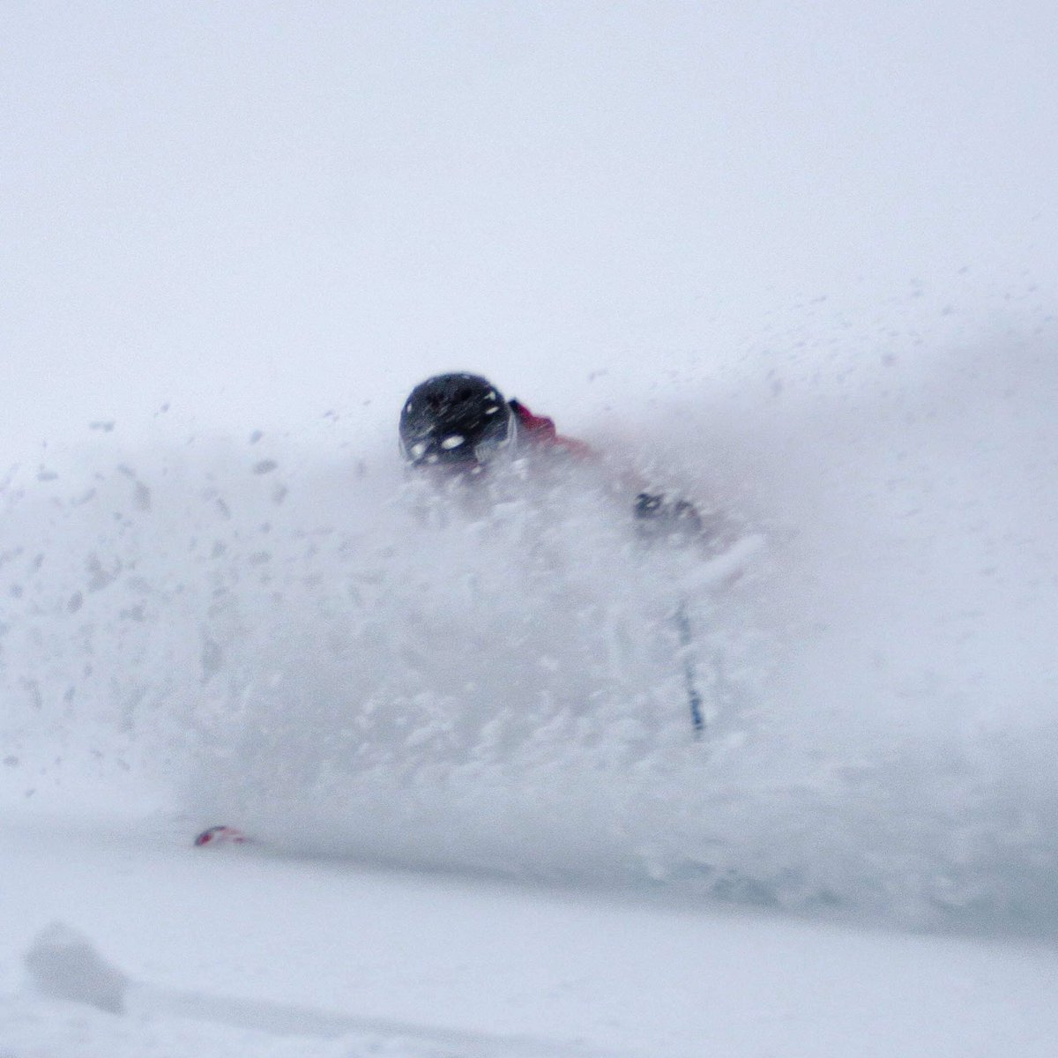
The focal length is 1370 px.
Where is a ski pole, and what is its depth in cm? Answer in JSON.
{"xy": [689, 671], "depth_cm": 254.5}
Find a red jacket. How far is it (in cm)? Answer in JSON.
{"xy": [546, 432], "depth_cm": 316.2}
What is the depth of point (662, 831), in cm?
222.4
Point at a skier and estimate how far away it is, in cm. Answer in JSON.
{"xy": [507, 435], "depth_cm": 298.3}
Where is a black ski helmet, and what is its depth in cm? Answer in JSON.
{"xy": [455, 421], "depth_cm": 293.2}
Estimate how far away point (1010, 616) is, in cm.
290.0
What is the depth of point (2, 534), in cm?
278.8
